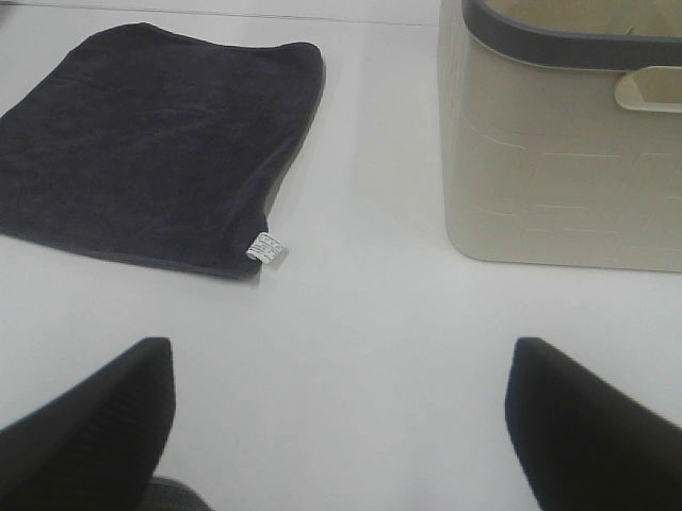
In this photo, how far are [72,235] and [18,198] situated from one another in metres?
0.07

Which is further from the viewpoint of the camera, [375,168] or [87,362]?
[375,168]

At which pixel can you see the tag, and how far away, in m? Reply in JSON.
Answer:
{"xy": [268, 250], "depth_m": 0.431}

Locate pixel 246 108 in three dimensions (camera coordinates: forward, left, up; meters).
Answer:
(0.559, 0.099, 0.135)

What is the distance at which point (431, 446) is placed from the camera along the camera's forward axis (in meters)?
0.34

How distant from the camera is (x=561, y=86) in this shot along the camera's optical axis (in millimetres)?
289

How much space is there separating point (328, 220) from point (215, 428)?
0.19 metres

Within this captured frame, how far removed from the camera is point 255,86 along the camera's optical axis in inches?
22.96

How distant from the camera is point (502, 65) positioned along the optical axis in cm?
29.1

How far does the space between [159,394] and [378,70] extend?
550 millimetres

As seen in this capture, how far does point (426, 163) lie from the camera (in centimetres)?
50.9

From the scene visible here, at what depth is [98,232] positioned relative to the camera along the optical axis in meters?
0.45

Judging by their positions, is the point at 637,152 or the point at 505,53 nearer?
the point at 505,53

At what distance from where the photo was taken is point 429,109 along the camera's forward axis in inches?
22.14

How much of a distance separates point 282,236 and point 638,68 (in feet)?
0.93

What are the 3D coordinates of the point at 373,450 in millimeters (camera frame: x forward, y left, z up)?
(338, -20, -135)

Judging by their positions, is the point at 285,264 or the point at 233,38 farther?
the point at 233,38

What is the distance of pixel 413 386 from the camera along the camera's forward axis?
1.197 feet
